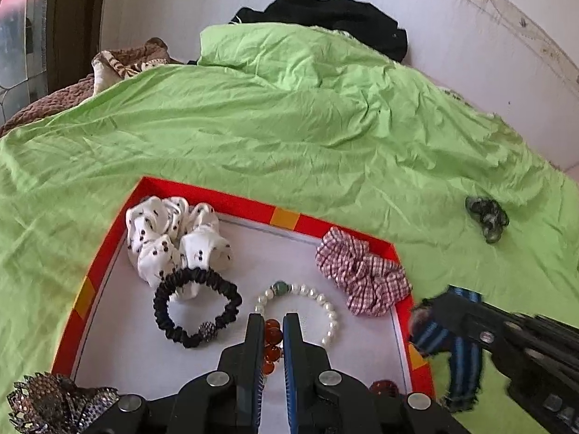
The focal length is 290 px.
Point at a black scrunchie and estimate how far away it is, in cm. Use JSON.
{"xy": [179, 278], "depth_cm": 18.0}
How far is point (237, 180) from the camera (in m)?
0.312
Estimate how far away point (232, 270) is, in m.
0.234
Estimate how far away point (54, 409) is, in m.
0.082
